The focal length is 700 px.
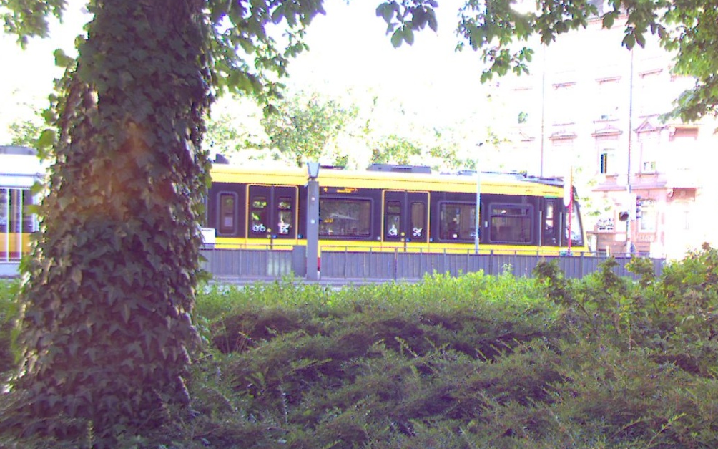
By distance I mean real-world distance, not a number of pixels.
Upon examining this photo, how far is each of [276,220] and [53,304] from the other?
18427 mm

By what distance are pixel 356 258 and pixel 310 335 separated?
593 inches

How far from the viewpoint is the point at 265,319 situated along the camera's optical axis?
230 inches

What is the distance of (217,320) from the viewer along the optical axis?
599 centimetres

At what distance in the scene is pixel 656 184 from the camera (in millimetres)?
43431

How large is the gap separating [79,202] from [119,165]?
24 centimetres

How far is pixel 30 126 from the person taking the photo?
3613 mm

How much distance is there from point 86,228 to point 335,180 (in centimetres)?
1869

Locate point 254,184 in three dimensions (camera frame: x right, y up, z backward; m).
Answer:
(-3.09, 1.13, -21.72)

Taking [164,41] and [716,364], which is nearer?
[164,41]

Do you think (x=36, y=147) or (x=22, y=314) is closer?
(x=22, y=314)

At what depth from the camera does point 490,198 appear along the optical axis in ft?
74.6

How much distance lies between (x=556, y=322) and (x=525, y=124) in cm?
4741

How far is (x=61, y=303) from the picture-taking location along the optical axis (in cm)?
336

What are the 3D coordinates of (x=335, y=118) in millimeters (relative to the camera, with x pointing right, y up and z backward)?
(-1265, 5954, -41942)

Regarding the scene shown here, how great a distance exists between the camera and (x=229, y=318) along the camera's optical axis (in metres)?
6.12

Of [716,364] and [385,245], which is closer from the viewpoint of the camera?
[716,364]

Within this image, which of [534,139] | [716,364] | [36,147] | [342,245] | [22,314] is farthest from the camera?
[534,139]

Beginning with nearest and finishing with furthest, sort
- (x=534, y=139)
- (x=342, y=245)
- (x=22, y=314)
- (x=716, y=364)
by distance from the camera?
(x=22, y=314)
(x=716, y=364)
(x=342, y=245)
(x=534, y=139)

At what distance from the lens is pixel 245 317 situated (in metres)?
5.95

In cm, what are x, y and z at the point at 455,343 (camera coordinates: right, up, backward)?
(73, -86, -524)

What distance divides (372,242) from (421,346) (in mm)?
17695

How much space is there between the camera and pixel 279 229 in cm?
2170
